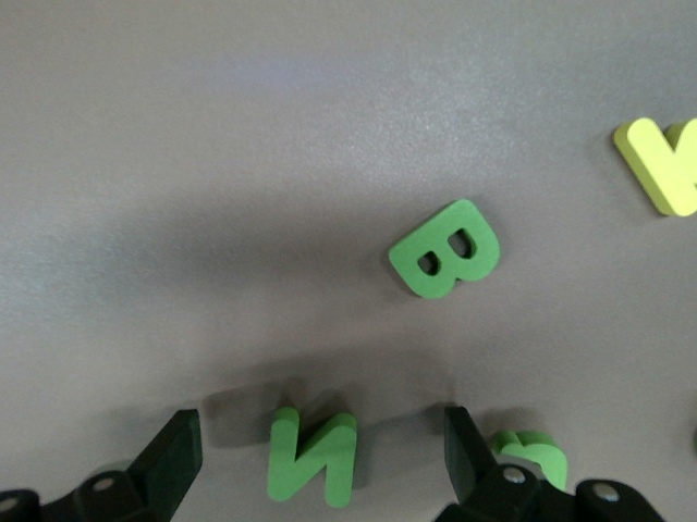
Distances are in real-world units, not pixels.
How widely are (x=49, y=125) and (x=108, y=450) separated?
0.380 feet

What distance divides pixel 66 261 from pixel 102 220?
0.78 inches

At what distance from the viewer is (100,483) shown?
103mm

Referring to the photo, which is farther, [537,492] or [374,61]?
[374,61]

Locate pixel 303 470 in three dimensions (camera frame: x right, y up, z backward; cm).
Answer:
(-1.6, -7.2, -14.6)

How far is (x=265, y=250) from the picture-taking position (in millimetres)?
140

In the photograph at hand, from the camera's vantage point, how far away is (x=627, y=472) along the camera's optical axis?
0.485ft

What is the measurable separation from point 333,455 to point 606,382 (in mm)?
97

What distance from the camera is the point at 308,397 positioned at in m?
0.148

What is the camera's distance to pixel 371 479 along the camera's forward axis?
0.152 m

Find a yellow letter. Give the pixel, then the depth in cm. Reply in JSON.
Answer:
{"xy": [661, 163], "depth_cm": 12.4}

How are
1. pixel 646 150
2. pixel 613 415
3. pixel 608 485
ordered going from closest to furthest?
pixel 608 485 < pixel 646 150 < pixel 613 415

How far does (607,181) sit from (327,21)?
0.101 metres

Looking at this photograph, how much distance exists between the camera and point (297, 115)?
133 millimetres

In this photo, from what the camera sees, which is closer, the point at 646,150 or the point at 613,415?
the point at 646,150

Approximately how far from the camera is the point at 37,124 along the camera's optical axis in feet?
0.447

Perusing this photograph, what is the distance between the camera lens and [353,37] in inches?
5.07

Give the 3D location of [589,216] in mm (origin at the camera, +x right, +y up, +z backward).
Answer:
(77, 15, -135)
